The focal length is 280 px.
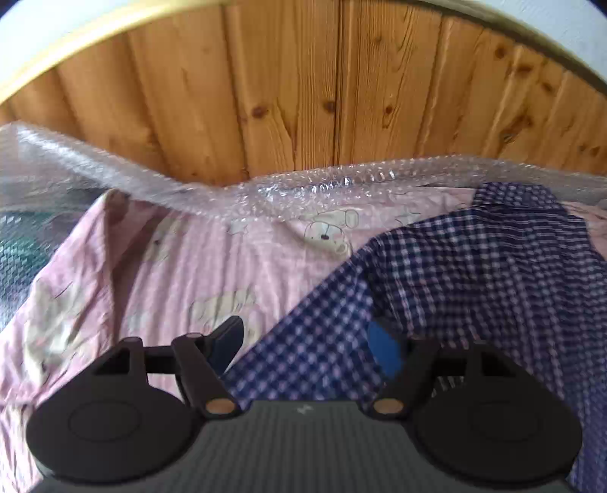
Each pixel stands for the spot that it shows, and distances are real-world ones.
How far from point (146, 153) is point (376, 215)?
280 mm

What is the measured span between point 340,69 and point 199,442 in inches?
11.73

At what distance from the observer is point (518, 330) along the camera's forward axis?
0.192m

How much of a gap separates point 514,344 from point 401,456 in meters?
0.220

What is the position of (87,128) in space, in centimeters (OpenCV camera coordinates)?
(-27.2, -16.1, 24.5)

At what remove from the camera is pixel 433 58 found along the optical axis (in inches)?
8.43

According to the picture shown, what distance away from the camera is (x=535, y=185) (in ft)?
0.947

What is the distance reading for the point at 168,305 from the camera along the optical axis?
0.731 ft

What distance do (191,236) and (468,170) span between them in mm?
329

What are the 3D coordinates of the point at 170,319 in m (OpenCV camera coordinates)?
(-0.115, 0.053, 0.216)

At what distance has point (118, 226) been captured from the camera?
247 mm

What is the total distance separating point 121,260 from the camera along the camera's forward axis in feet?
0.806

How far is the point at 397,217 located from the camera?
26.1 centimetres

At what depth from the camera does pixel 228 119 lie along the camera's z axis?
272 millimetres

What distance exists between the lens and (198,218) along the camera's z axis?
0.885 ft

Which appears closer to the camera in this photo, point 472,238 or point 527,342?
point 527,342

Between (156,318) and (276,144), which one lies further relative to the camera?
(276,144)

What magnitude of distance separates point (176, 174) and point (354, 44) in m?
0.256

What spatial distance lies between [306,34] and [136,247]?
27.2 cm

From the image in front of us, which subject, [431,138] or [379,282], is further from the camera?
[431,138]

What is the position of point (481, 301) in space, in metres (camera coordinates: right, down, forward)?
(0.156, 0.039, 0.211)
